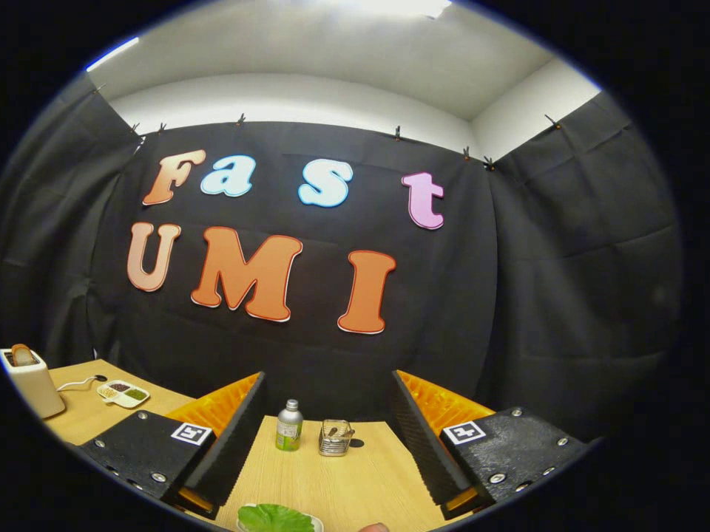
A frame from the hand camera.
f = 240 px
how far away is pixel (x=237, y=241) from the camera in this shot
No need to be exact. Write numbers in words.
seventy-eight centimetres
how far away is pixel (x=217, y=157) from the camera in this shot
No need to be exact. Write numbers in words.
eighty-seven centimetres
how far away is pixel (x=415, y=292) from the camera in this shot
No need to be exact. Write numbers in words.
eighty-four centimetres
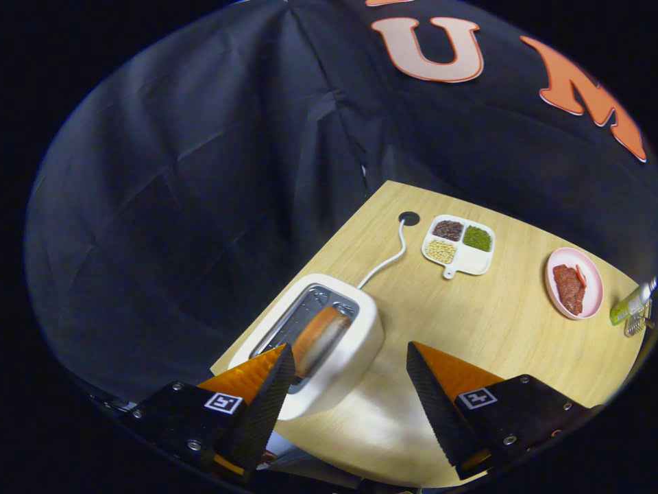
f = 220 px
how far away is pixel (x=227, y=210) from the camera in this shot
No need to be exact. Write numbers in words.
sixty-nine centimetres
how far away is the toaster near (x=344, y=356) from the camera in this shot
No need to be exact. Write numbers in words.
twenty-one centimetres
how far away is pixel (x=243, y=175) from the camera in this shot
No need to be exact. Write numbers in words.
sixty-eight centimetres
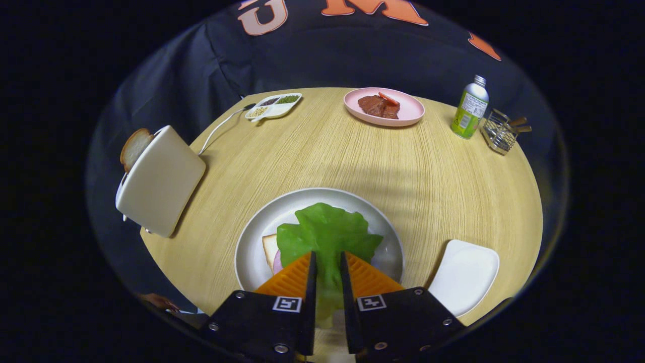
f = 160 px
how far away is the round white plate near (x=252, y=237) from the camera in this shot
No need to be exact. Write numbers in words.
nineteen centimetres
how far away is the bread slice near (x=269, y=248) from the camera in this shot
No need to be exact. Write numbers in words.
eighteen centimetres
how far away is the leafy greens near (x=328, y=234) from the camera in this shot
No need to be exact. Write numbers in words.
fifteen centimetres
